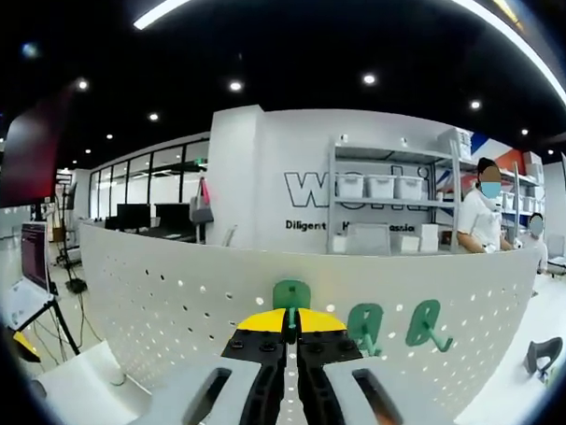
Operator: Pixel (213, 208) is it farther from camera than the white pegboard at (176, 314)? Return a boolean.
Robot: True
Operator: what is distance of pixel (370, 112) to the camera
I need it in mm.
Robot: 2353 mm
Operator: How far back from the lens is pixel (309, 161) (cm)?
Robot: 253.1 cm
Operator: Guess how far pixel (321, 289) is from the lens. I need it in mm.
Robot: 124 mm
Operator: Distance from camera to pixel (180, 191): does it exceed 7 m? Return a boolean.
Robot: False
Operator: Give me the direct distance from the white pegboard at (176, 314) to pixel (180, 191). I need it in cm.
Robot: 388.7 cm
